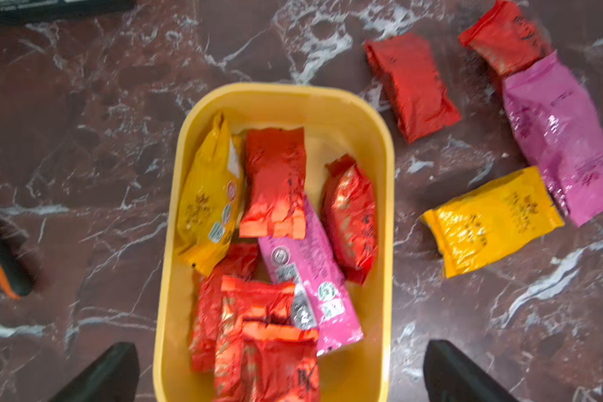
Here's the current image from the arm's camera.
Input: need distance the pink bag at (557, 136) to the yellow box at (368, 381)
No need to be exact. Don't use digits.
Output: Twenty-five centimetres.
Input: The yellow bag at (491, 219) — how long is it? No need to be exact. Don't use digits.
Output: Eleven centimetres.
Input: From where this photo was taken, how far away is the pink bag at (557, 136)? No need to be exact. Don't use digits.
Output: Twenty-six centimetres.
